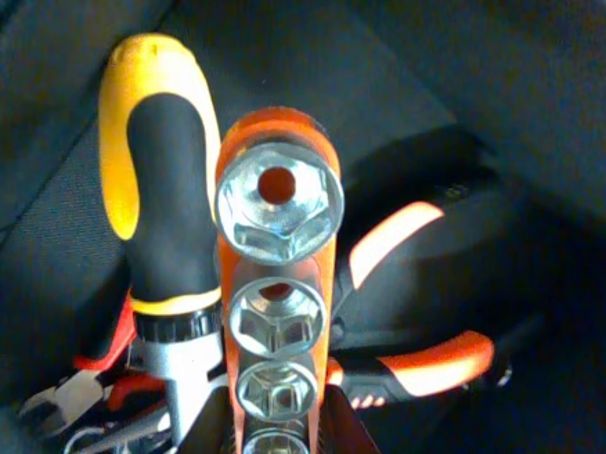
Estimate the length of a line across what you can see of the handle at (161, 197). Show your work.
Physical span ≈ 6.8 cm
Edges: (155, 34), (166, 316)
Span in the image = sqrt((166 - 155)^2 + (316 - 34)^2) = 282 px
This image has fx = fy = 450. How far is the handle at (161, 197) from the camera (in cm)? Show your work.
Depth = focal length * physical span / span in the image = 450 * 6.8 / 282 = 10.9 cm
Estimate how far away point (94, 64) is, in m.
0.105
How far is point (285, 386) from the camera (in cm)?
6.8
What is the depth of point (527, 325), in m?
0.160
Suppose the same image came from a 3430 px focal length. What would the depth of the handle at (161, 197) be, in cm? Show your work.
Depth = focal length * physical span / span in the image = 3430 * 6.8 / 282 = 82.7 cm
